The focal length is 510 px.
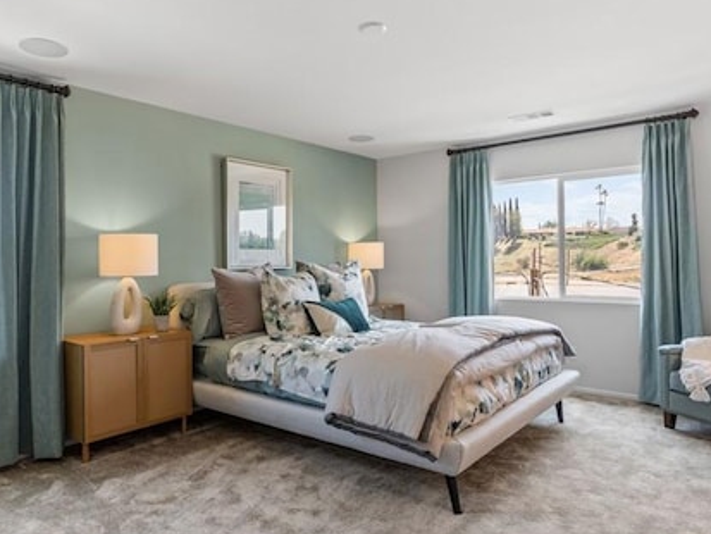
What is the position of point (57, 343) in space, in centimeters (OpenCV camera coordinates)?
(-189, 48, 306)

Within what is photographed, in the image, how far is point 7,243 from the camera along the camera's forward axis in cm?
286

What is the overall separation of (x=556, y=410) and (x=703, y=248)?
180 centimetres

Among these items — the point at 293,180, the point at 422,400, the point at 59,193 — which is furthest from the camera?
the point at 293,180

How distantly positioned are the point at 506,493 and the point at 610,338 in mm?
2592

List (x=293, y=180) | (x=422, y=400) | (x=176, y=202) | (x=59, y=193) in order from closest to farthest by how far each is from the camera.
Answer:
(x=422, y=400), (x=59, y=193), (x=176, y=202), (x=293, y=180)

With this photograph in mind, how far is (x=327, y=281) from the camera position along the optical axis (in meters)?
4.29

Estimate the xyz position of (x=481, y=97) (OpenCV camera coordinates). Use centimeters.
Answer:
(91, -126, 391)

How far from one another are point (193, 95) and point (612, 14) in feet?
8.57

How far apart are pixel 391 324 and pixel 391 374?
1.74 m

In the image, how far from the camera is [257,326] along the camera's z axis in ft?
12.7

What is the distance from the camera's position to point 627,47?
309 cm

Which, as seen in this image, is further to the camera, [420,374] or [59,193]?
[59,193]

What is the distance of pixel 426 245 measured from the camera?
586 centimetres

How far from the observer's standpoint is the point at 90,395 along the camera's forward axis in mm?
3044

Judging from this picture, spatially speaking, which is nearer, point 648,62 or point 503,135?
point 648,62

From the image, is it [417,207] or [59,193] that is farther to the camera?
[417,207]

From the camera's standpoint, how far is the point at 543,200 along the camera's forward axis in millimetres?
5282

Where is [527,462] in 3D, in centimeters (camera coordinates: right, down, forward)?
(103, 118, 327)

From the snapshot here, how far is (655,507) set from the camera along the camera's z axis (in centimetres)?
275

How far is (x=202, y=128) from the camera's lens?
13.7 ft

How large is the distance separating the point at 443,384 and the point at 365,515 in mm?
740

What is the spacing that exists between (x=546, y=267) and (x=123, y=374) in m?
4.02
